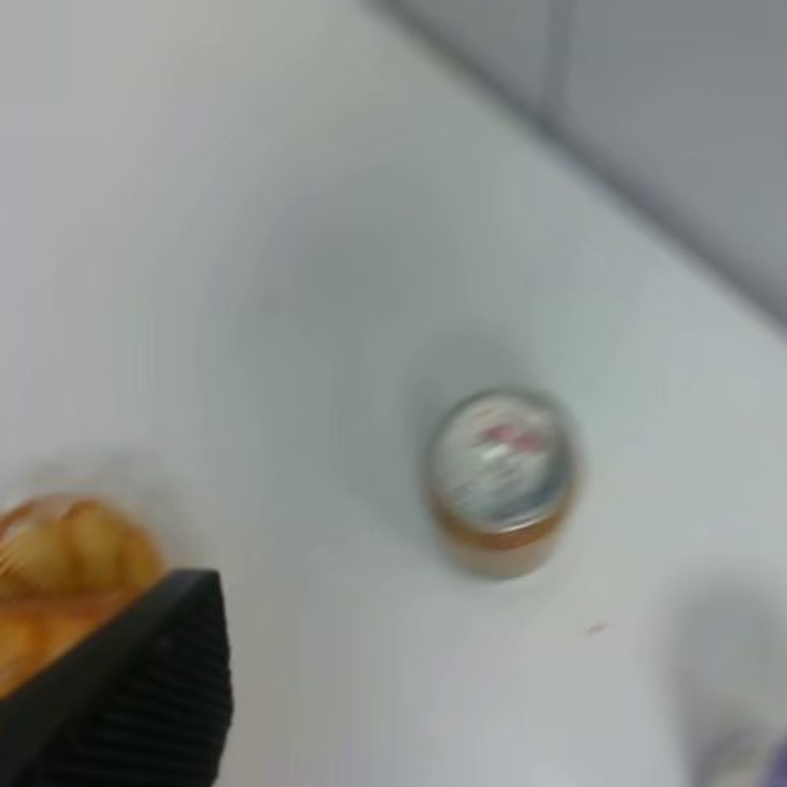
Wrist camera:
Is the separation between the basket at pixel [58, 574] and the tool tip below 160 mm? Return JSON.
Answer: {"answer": false}
